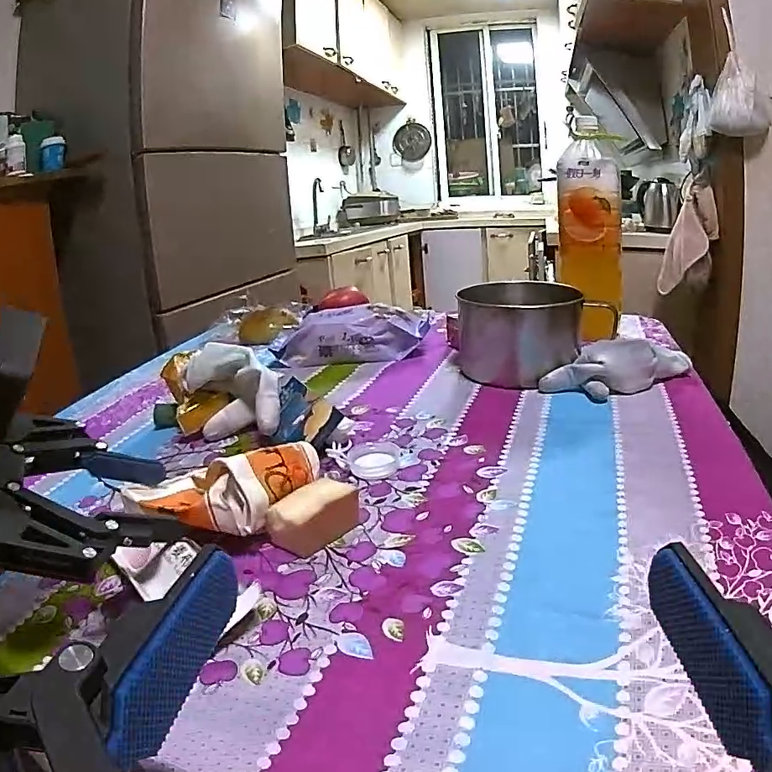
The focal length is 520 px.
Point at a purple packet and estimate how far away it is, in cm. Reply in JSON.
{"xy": [353, 336], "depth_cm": 61.6}
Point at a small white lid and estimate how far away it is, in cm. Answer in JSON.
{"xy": [374, 459], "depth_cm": 40.0}
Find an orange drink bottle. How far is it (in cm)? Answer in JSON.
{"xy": [590, 222], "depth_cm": 60.4}
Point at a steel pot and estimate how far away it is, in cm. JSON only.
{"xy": [517, 331], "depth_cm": 50.3}
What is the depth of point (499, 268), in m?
3.131
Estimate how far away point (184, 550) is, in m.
0.264
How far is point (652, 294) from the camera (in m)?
1.628
